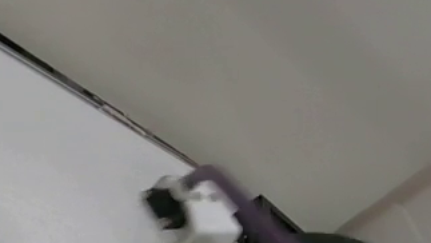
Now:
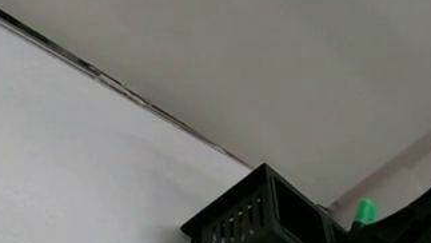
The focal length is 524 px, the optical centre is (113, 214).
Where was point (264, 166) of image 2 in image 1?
[261, 197]
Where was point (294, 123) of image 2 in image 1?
[291, 156]
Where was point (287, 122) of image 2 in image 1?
[284, 155]
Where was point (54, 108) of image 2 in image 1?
[58, 136]
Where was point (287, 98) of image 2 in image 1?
[284, 132]
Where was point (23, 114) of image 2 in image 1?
[29, 140]
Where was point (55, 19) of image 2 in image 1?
[62, 50]
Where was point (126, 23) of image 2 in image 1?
[130, 56]
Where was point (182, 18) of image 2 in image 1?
[184, 52]
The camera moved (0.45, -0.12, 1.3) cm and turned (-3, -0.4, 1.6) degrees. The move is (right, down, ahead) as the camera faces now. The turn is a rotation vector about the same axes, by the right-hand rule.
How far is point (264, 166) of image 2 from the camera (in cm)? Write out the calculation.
Same point in image 1: (261, 197)
Lens distortion: small
Corrected for the turn = (261, 197) rotated by (3, 0.4, -1.6) degrees = (265, 165)
Parallax in x = 265 - 264 = 1 px, too small to triangulate
Depth by eye ≈ 53.9 cm
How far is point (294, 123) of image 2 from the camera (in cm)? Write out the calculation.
Same point in image 1: (291, 156)
Lens distortion: small
Corrected for the turn = (291, 156) rotated by (3, 0.4, -1.6) degrees = (294, 123)
Parallax in x = 294 - 294 = 0 px, too small to triangulate
Depth by eye ≈ 84.1 cm
